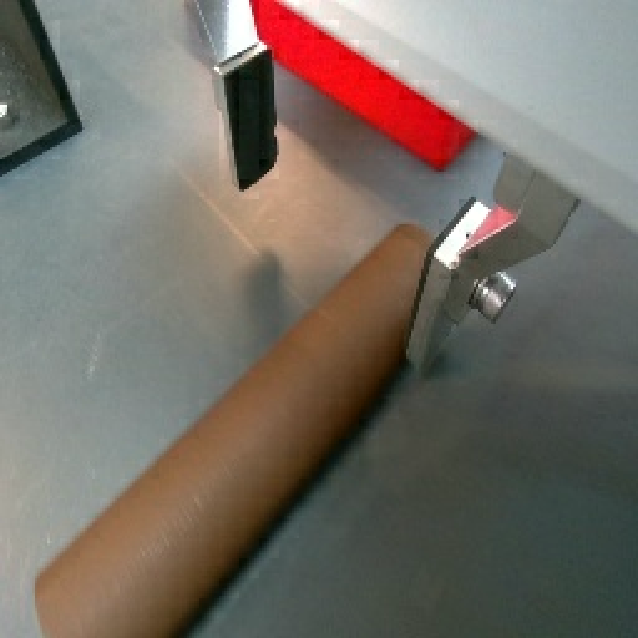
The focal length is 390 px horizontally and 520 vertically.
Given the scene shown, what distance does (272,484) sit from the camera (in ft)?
0.37

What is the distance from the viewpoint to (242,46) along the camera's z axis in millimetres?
145

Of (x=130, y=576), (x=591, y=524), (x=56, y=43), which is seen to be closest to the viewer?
(x=130, y=576)

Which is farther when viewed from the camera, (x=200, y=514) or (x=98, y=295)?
(x=98, y=295)

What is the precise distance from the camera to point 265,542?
0.401 ft

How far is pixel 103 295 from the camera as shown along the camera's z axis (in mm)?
168

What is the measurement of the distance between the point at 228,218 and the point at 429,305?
4.28 inches

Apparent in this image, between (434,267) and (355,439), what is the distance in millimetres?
53

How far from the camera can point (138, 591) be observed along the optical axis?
0.10 m

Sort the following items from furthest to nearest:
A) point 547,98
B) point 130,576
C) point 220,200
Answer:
1. point 220,200
2. point 130,576
3. point 547,98

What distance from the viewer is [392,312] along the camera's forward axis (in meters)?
0.14

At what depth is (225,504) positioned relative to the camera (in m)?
0.11

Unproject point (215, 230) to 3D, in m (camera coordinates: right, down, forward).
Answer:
(-0.046, -0.032, 0.186)

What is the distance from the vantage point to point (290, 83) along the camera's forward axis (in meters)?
0.25

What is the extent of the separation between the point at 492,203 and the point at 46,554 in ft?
0.70

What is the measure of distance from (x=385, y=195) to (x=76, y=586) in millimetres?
170

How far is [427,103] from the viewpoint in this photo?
0.19 m

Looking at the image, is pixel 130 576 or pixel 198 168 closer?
pixel 130 576

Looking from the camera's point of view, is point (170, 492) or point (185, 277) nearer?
point (170, 492)

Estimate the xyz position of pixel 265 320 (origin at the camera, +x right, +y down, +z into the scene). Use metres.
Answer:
(-0.019, 0.000, 0.163)

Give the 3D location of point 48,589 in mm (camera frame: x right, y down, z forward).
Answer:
(-67, 51, 98)

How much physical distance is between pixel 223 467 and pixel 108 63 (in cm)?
24.2

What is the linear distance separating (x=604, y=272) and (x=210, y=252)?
17.9cm
